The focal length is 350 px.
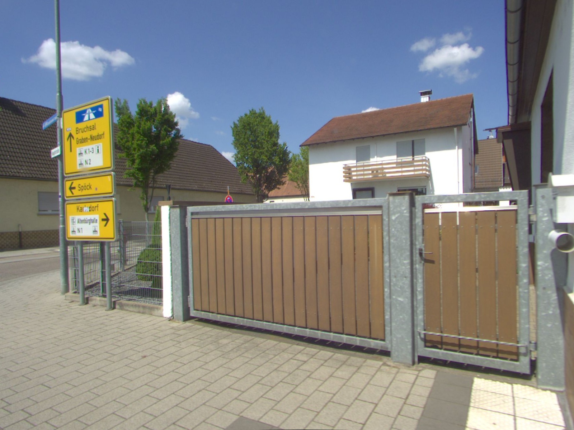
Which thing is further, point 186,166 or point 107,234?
point 186,166

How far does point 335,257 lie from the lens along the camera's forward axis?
12.6 feet

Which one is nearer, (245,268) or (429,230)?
(429,230)

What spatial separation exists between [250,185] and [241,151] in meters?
6.40

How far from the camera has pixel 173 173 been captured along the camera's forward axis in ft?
99.2

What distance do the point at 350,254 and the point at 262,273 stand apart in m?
1.21

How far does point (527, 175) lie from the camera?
6.80 m

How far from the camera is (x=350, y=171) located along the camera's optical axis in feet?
73.2

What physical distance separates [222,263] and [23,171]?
21002 mm

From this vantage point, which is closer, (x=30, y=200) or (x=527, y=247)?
(x=527, y=247)

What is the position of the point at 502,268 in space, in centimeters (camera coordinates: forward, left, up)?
(299, -188, -45)

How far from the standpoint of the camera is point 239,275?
4.55 metres

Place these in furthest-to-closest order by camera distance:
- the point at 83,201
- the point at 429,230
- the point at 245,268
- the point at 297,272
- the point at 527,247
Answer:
the point at 83,201 → the point at 245,268 → the point at 297,272 → the point at 429,230 → the point at 527,247

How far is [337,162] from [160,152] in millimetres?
11947

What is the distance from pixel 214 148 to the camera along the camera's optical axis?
126ft

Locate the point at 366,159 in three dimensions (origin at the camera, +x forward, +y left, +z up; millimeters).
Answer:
(23135, -5285, 3497)

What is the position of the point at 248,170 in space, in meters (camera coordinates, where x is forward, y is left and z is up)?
(34.65, 3.77, 4.16)

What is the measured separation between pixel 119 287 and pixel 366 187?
18.3m

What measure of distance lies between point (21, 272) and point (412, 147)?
65.1 feet

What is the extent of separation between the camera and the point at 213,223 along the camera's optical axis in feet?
15.8

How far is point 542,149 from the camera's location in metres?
5.07

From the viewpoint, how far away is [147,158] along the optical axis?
22.8 metres

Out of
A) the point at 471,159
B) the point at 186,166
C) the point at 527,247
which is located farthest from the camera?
the point at 186,166
